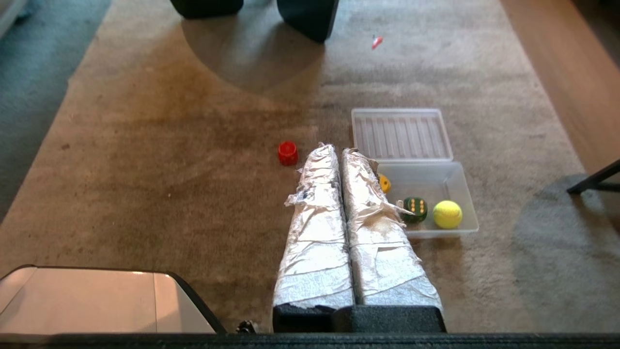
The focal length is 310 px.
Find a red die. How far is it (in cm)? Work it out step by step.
Pixel: (288, 153)
Edges: (288, 140), (288, 166)
Size in pixels = 166 - 140 = 26 px
Physical size ≈ 6.8 cm
Depth = focal length × physical size / size in pixels = 310 × 6.8 / 26 = 81.1 cm
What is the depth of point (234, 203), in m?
0.810
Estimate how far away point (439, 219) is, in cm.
75.1
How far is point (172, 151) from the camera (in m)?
0.883
